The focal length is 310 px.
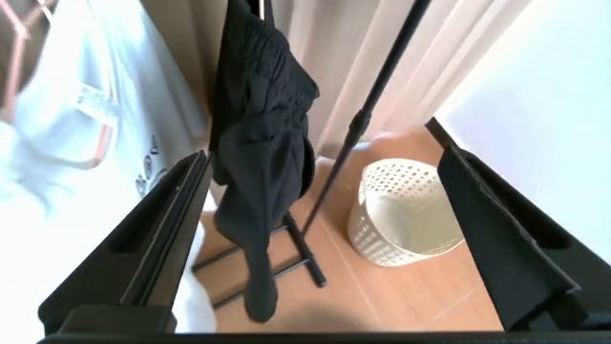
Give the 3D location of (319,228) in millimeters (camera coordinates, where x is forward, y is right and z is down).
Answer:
(1391, 71, 253)

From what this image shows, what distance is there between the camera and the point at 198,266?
3.964 feet

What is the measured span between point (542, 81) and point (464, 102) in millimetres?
359

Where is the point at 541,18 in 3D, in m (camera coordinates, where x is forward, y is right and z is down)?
(1.124, 0.866, -0.557)

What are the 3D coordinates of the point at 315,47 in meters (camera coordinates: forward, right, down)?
(0.815, 0.032, -0.327)

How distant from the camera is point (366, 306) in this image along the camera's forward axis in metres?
1.239

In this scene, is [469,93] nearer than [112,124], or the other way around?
[112,124]

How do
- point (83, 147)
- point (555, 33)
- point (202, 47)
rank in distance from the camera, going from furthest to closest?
point (555, 33)
point (202, 47)
point (83, 147)

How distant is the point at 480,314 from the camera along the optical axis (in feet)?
4.196

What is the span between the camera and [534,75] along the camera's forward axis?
47.52 inches

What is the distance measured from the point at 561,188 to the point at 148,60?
1536mm

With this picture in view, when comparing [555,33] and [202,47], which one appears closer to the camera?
[202,47]

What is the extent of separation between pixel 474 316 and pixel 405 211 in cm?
50.3

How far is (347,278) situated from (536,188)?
92.3cm

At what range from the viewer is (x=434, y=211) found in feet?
4.439

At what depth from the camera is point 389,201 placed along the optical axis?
144.9 centimetres

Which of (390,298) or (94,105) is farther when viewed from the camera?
(390,298)

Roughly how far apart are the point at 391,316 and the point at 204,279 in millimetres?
751

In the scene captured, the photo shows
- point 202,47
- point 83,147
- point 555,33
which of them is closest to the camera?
point 83,147

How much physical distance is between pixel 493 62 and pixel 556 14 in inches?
10.58

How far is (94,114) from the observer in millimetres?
290

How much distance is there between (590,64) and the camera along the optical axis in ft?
3.441

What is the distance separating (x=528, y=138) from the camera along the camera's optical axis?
1.313 metres
